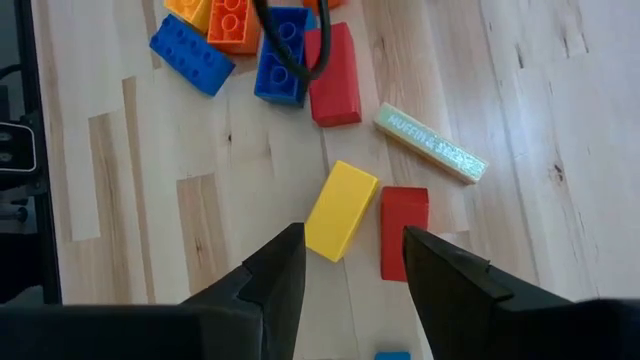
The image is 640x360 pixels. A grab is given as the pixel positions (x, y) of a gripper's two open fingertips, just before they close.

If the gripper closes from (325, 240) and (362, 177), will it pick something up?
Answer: No

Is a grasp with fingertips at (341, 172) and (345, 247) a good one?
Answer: No

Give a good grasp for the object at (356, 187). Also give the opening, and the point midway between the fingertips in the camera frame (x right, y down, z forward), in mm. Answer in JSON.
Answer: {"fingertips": [[311, 193], [377, 226]], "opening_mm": 52, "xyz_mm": [13, 19, 227]}

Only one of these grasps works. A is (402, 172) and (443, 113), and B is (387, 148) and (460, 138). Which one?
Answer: A

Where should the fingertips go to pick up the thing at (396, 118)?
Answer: [[410, 169], [442, 121]]

